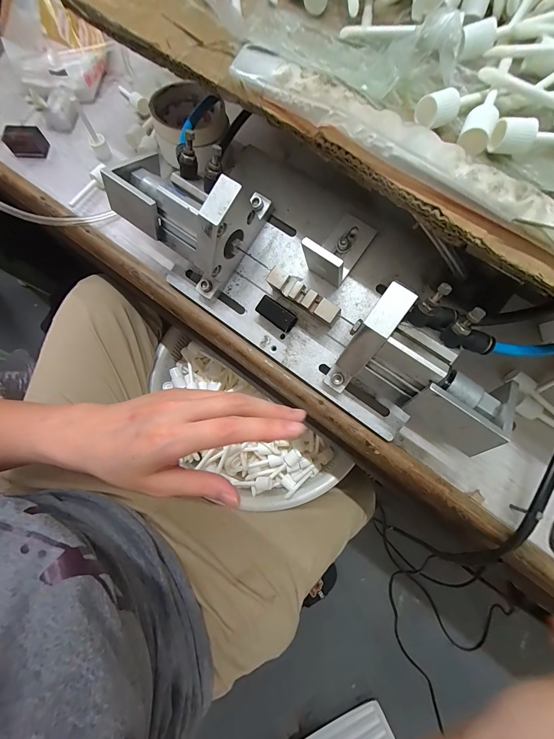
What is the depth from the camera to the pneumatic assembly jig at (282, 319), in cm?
26.8
